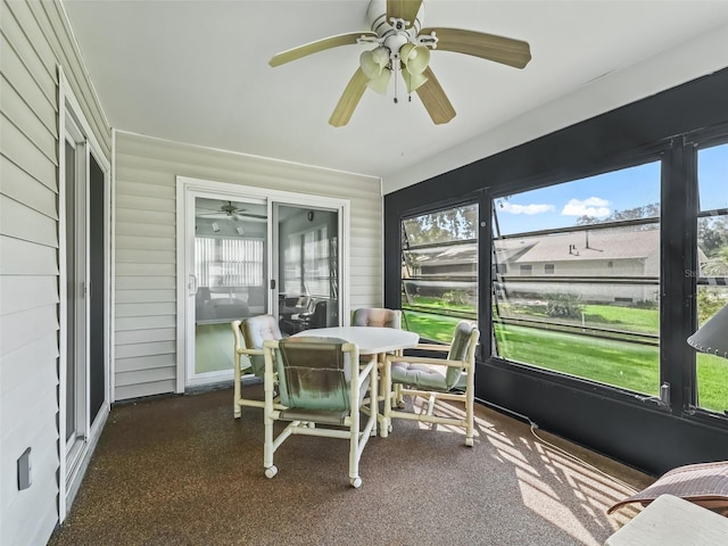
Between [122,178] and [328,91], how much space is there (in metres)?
2.28

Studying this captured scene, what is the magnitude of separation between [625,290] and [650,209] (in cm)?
57

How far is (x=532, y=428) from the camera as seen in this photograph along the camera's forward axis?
280 centimetres

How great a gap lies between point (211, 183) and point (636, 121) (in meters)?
3.83

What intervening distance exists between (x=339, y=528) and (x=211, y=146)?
146 inches

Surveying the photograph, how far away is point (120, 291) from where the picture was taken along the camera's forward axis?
3.27m

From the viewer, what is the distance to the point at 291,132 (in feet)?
10.9

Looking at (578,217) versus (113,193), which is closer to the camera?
(578,217)

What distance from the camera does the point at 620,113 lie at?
2.32 m

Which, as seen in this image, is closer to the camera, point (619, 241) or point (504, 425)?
point (619, 241)

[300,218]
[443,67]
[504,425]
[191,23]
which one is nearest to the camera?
[191,23]

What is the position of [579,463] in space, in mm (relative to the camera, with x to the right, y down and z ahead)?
(1482, 1310, 2279)

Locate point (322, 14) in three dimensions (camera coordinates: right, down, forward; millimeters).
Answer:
(-227, -1415, 1812)

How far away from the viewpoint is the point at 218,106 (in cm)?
280

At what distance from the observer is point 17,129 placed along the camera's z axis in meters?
1.29

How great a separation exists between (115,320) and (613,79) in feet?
15.3

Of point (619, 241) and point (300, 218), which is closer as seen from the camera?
point (619, 241)

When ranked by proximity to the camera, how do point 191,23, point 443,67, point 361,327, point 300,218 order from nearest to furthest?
point 191,23, point 443,67, point 361,327, point 300,218

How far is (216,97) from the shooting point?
2664mm

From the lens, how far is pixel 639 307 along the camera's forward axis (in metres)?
2.29

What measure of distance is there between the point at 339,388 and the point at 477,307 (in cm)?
202

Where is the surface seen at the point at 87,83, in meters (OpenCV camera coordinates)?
(-1.95, -1.34, 2.34)

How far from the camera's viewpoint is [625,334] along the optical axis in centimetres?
237
